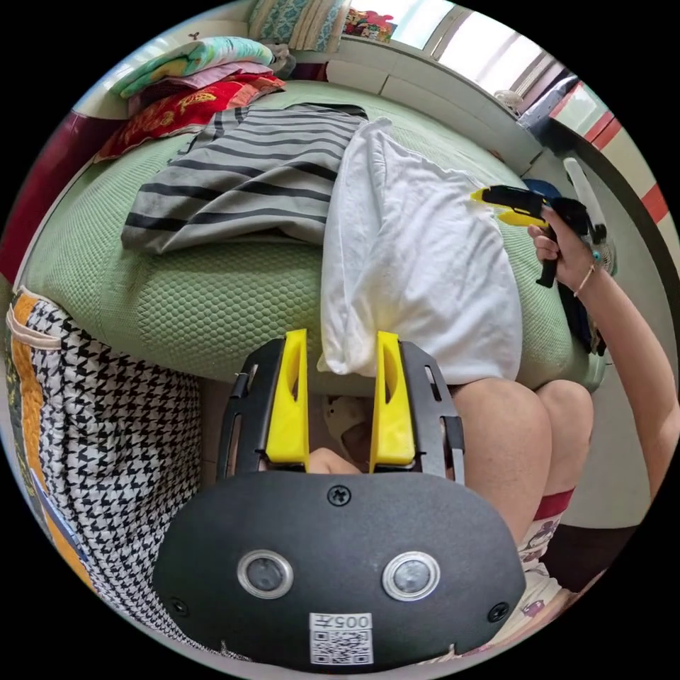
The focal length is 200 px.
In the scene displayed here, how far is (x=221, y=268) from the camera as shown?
0.153 metres

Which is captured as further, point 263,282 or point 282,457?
point 263,282

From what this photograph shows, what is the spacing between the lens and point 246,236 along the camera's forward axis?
15.0 cm

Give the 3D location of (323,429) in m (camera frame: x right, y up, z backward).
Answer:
(-0.058, -0.250, -0.558)

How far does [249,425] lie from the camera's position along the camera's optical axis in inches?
2.74

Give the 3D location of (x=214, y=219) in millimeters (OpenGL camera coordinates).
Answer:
(-115, 111, -135)

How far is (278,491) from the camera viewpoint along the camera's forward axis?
0.154 feet

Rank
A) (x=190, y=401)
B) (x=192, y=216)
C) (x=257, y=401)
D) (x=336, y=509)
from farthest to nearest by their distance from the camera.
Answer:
(x=190, y=401) > (x=192, y=216) > (x=257, y=401) > (x=336, y=509)

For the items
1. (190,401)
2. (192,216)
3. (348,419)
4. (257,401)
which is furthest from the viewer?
(348,419)

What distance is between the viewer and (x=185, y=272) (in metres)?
0.143

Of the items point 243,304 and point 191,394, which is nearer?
point 243,304

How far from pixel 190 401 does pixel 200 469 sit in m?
0.253

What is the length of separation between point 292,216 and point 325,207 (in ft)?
0.132

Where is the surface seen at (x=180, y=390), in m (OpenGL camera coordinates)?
(-0.336, -0.094, -0.324)

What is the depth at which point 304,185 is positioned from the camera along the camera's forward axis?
161 millimetres

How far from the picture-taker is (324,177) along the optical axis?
16.7cm

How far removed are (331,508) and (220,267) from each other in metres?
0.192

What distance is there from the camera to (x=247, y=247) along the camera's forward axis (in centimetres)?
16.0

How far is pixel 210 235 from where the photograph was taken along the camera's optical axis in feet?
0.439

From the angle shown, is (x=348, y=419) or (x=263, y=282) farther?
(x=348, y=419)

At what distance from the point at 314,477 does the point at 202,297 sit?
17.1 cm

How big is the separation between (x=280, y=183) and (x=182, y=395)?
426 mm
